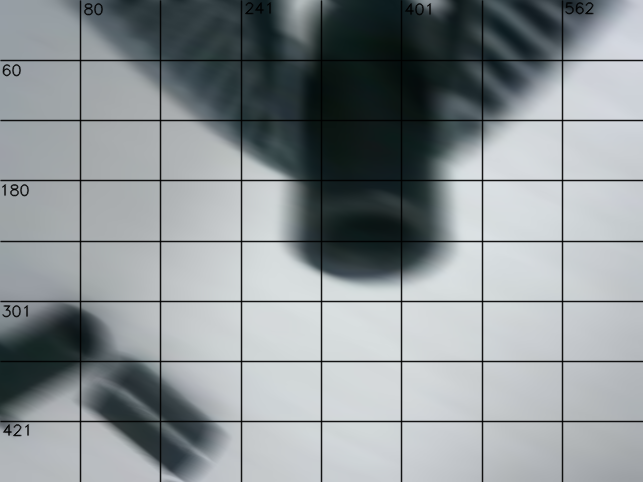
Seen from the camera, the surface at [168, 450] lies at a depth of 0.221 meters.
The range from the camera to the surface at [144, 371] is 0.242 meters.
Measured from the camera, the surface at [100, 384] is 0.244 meters away.
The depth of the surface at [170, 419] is 0.227 meters.
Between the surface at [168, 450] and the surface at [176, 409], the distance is 0.019 meters.
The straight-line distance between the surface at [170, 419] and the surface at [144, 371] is 0.030 meters.
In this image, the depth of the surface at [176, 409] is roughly 0.232 meters.
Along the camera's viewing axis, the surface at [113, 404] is 0.230 meters out.
